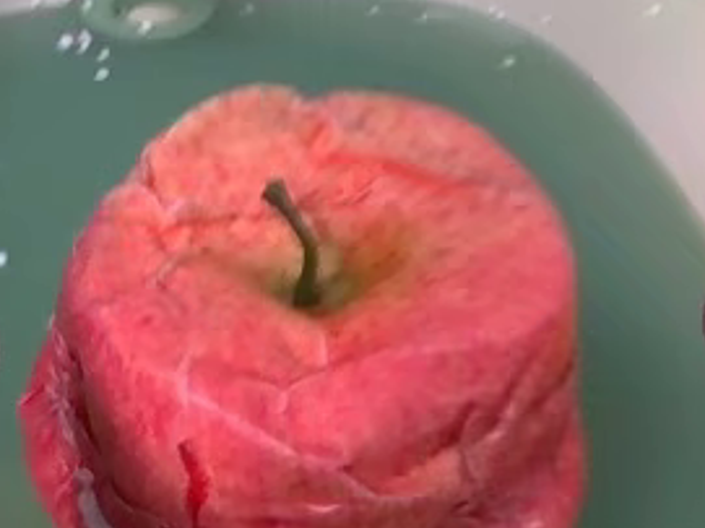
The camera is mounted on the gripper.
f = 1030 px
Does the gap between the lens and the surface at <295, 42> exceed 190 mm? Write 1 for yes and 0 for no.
1
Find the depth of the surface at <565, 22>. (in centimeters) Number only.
27.7
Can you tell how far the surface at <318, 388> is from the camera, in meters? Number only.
0.109
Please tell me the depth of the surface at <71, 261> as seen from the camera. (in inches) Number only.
4.8
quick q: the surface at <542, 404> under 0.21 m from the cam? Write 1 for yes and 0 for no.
1
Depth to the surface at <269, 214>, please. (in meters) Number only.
0.124
